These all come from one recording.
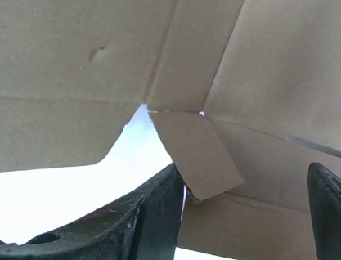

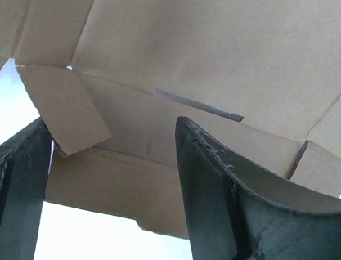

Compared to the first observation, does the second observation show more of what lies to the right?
Yes
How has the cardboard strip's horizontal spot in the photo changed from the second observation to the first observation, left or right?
Right
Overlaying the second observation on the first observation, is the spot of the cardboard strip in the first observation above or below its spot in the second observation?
Below
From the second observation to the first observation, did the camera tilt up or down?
Up
